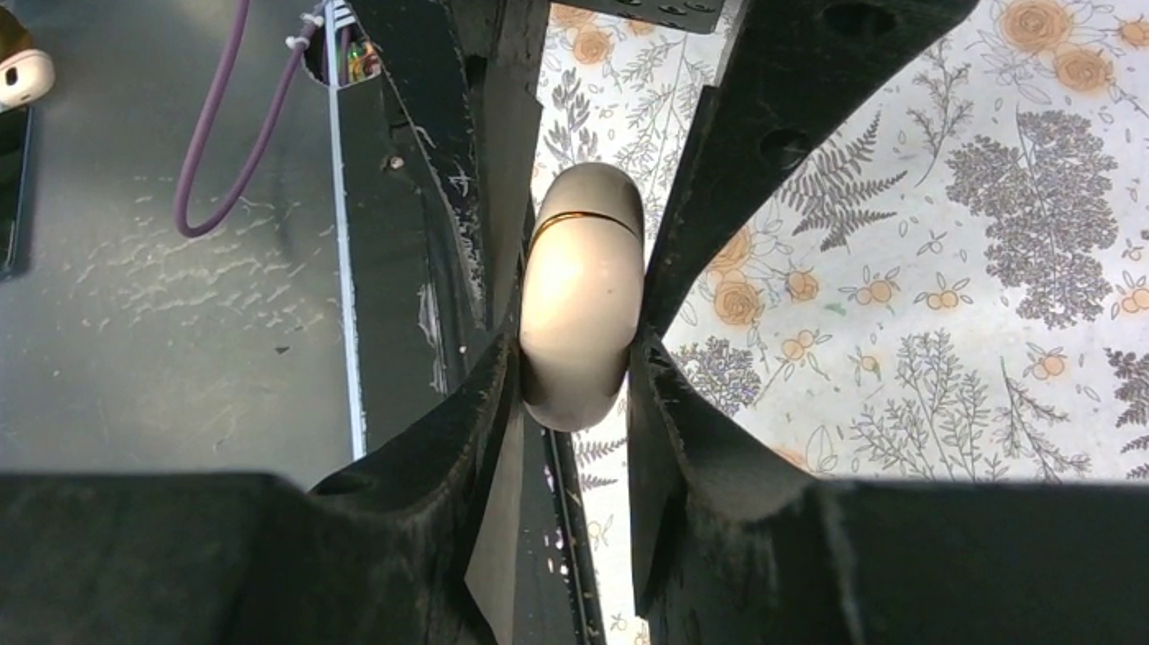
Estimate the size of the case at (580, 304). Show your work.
Real size ≈ 5.6 cm
Edges: (568, 432), (595, 162)
Size in the image = √((595 − 568)² + (432 − 162)²) = 271 px
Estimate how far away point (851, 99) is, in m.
0.096
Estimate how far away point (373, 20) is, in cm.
10.8
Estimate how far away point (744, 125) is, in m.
0.108
